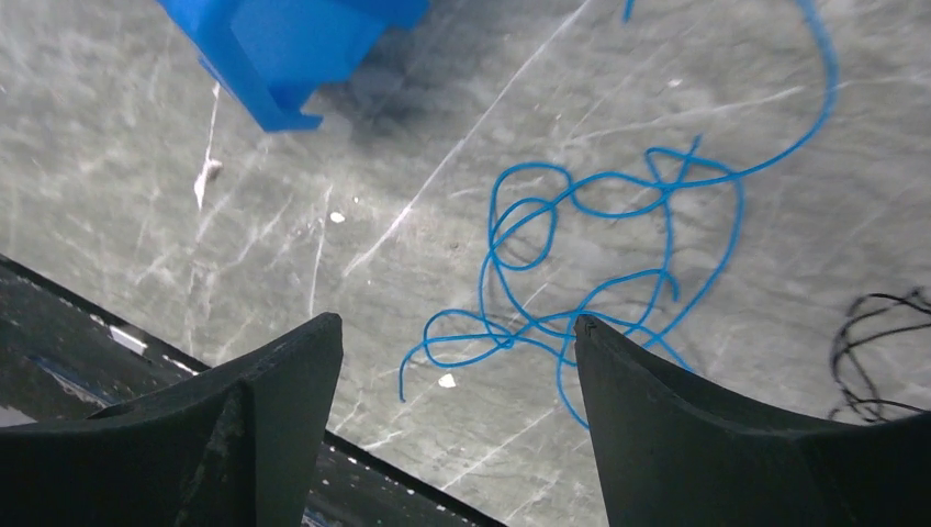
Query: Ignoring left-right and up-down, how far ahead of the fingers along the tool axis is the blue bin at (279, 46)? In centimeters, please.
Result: About 7.0 cm
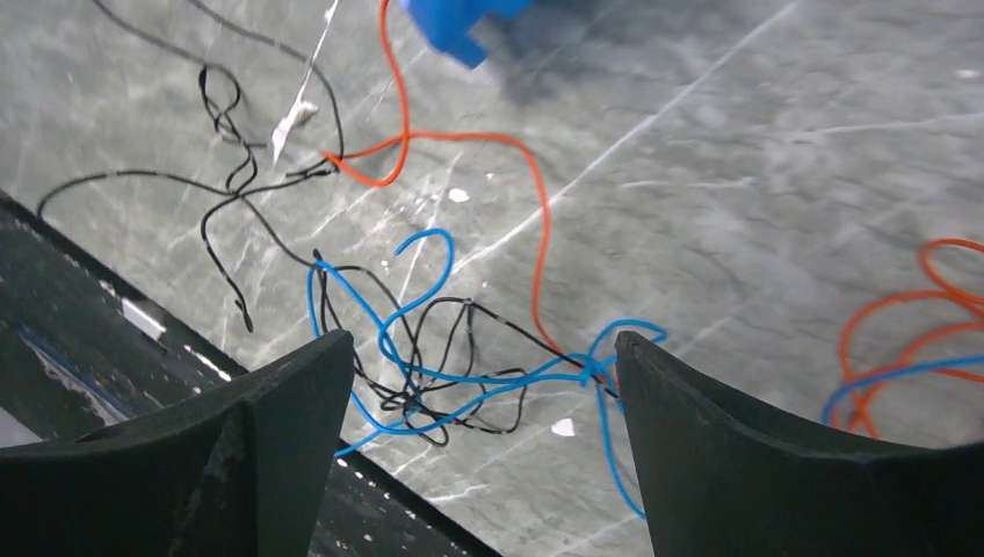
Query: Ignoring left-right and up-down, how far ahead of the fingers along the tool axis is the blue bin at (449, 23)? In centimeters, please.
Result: About 6.2 cm
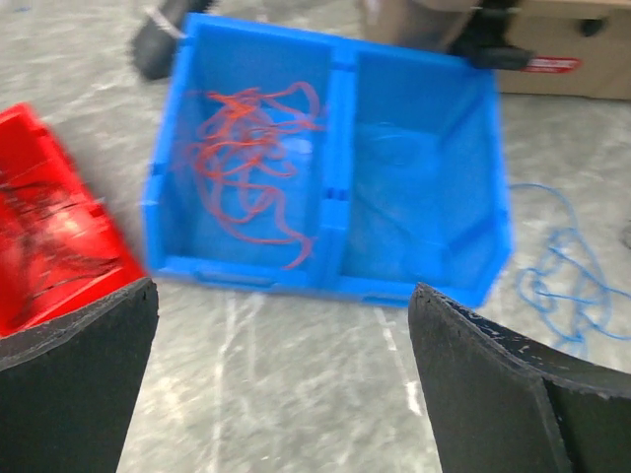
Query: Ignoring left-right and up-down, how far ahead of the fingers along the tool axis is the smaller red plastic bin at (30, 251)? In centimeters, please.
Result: About 16.2 cm
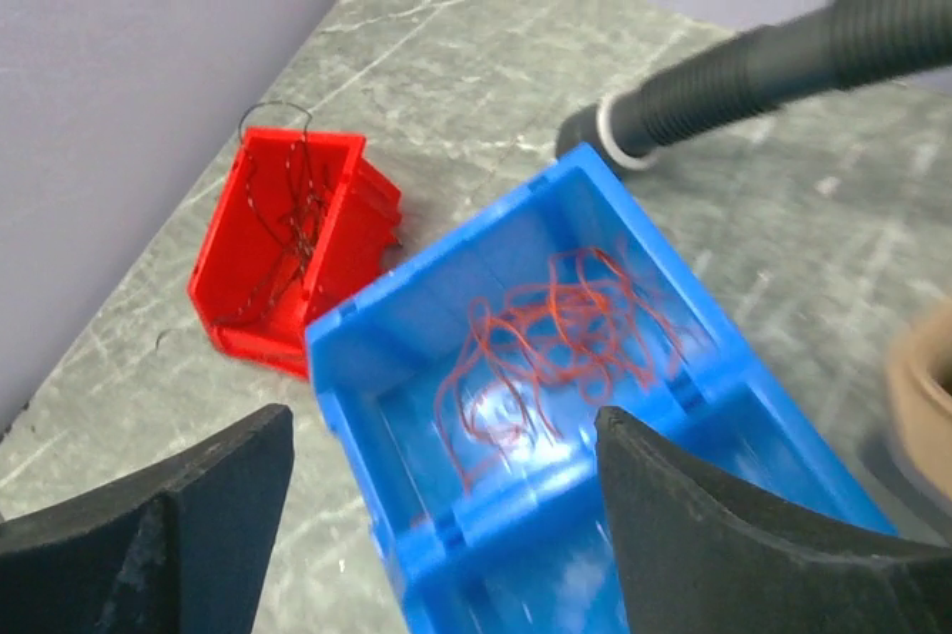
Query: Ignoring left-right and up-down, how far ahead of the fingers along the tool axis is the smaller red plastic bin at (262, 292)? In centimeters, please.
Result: About 29.1 cm
